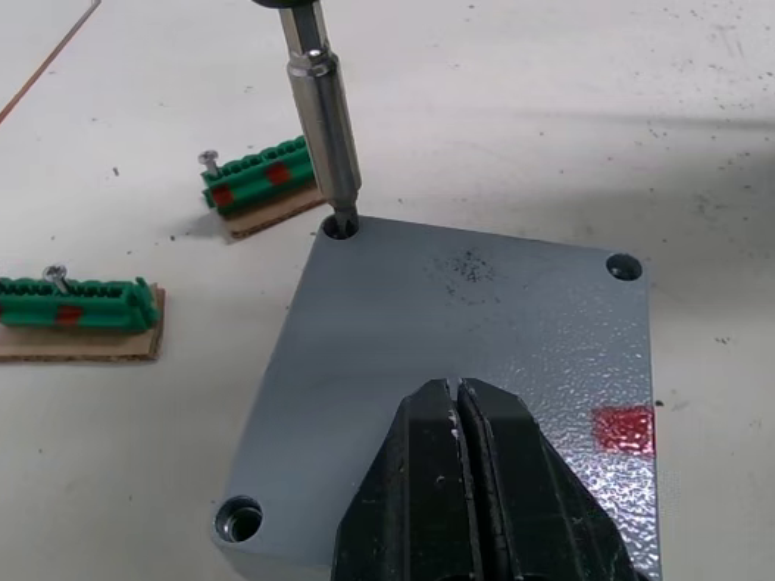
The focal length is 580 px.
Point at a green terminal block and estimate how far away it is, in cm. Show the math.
Location: (249, 180)
Edge pixels: (249, 154), (265, 198)
Span in the image = sqrt((265 - 249)^2 + (198 - 154)^2) = 47 px
Physical span: about 1.7 cm
Distance = focal length * physical span / span in the image = 580 * 1.7 / 47 = 21.0 cm
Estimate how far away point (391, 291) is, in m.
0.121
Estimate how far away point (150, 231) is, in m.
0.208
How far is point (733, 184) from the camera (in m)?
0.220
